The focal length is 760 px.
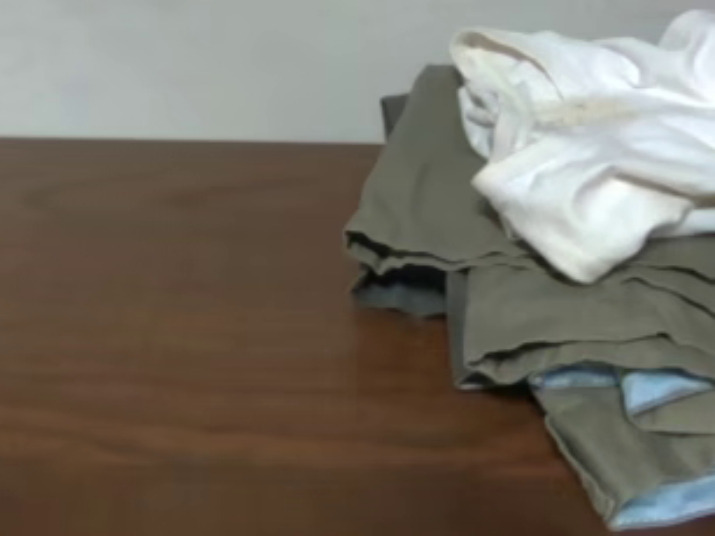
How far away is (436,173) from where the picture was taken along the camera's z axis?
413mm

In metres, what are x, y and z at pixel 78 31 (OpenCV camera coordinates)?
(-0.218, -0.185, 0.581)

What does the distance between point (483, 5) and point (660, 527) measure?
392mm

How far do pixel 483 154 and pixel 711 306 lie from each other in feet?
0.484

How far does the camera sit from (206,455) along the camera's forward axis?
0.332m

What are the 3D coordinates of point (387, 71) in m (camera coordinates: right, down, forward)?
(0.024, -0.154, 0.588)

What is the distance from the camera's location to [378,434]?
1.129 ft

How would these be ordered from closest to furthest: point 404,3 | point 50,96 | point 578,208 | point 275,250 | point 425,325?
point 578,208 → point 425,325 → point 275,250 → point 404,3 → point 50,96

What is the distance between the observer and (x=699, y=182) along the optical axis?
337 mm

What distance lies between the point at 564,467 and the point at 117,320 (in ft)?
0.799

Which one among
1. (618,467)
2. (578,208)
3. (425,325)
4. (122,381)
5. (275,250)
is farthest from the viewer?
(275,250)

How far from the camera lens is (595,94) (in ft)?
1.455

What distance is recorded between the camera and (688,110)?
1.278ft

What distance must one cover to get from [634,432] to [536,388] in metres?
0.045

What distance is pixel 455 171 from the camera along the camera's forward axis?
1.347 ft

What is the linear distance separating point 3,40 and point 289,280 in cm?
33.3

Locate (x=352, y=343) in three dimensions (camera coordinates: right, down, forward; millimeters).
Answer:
(-3, 40, 401)

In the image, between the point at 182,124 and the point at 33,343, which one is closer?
the point at 33,343

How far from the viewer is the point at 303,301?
1.416ft

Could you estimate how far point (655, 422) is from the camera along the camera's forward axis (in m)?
0.313

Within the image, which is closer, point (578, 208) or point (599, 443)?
point (599, 443)

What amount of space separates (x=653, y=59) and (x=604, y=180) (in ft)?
0.482

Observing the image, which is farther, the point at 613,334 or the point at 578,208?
the point at 578,208
